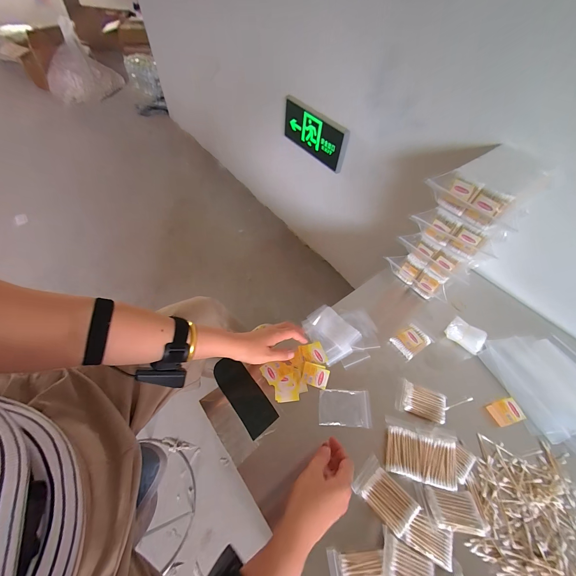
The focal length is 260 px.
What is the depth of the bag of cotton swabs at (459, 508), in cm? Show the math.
Edge pixels: (423, 487), (485, 535)
Actual size ≈ 12.6 cm
Size in pixels = sqrt((485 - 423)^2 + (535 - 487)^2) = 78 px
Depth = focal length * actual size / size in pixels = 260 * 12.6 / 78 = 42.0 cm
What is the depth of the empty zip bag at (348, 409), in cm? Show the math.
Edge pixels: (318, 409), (370, 409)
Actual size ≈ 10.3 cm
Size in pixels = 370 - 318 = 52 px
Depth = focal length * actual size / size in pixels = 260 * 10.3 / 52 = 51.5 cm
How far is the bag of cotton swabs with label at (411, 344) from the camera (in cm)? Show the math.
Edge pixels: (398, 350), (423, 330)
Actual size ≈ 7.4 cm
Size in pixels = sqrt((423 - 398)^2 + (350 - 330)^2) = 32 px
Depth = focal length * actual size / size in pixels = 260 * 7.4 / 32 = 60.1 cm
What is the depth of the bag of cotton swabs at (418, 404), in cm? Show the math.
Edge pixels: (399, 393), (446, 410)
Actual size ≈ 10.1 cm
Size in pixels = sqrt((446 - 399)^2 + (410 - 393)^2) = 50 px
Depth = focal length * actual size / size in pixels = 260 * 10.1 / 50 = 52.5 cm
